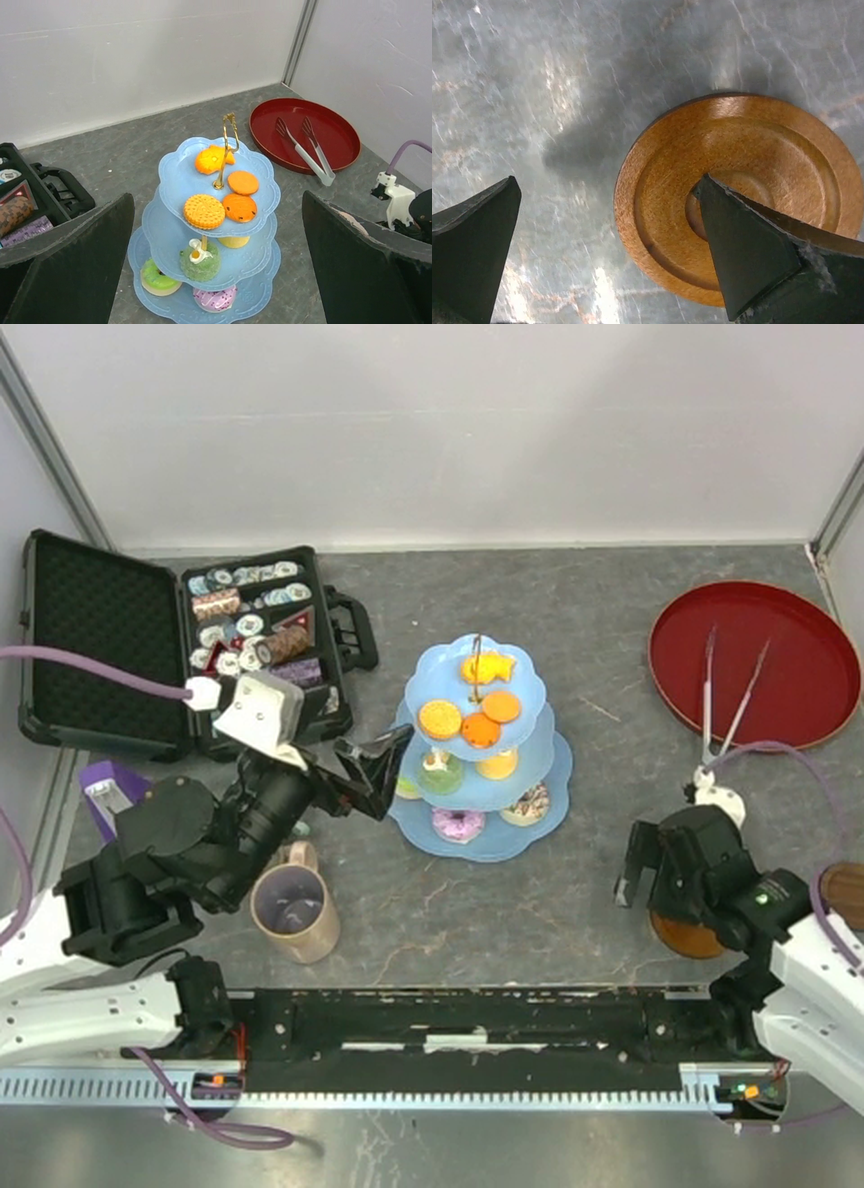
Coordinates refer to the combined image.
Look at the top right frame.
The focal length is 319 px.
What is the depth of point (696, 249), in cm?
15.8
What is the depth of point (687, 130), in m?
0.141
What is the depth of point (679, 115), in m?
0.139
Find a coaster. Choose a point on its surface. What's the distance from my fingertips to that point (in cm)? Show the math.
Where the fingertips would meet: at (608, 184), depth ≈ 15.0 cm
Coaster: at (757, 155), depth ≈ 14.0 cm
Forward = object depth − fingertip depth = 14.0 − 15.0 = -1.0 cm
Right of the fingertips ≈ 6.6 cm
Down from the fingertips ≈ -1.4 cm
Distance = √(forward² + right² + down²) = √((-1.0)² + 6.6² + (-1.4)²) = 6.8 cm
